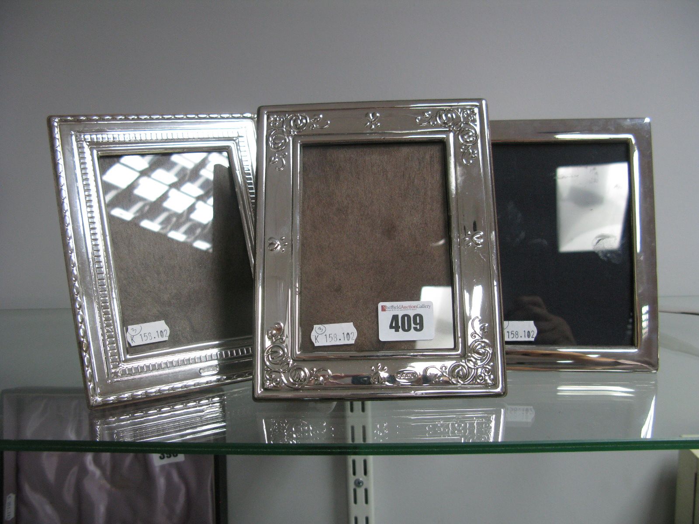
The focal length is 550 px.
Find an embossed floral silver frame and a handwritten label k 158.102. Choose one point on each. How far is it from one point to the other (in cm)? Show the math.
Embossed floral silver frame: at (465, 254), depth ~ 32.1 cm
Handwritten label k 158.102: at (333, 334), depth ~ 31.7 cm
Difference in the image plane ~ 9.0 cm
Depth difference = 32.1 - 31.7 = 0.4 cm
Distance = sqrt(difference in the image plane**2 + depth difference**2) = sqrt(9.0**2 + 0.4**2) = 9.0 cm
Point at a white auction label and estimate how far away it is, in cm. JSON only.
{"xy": [406, 321], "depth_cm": 31.8}
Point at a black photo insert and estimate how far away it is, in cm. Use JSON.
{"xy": [567, 241], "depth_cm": 37.0}
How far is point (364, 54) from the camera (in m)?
0.494
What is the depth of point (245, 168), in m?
0.365
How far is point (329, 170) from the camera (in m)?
0.335
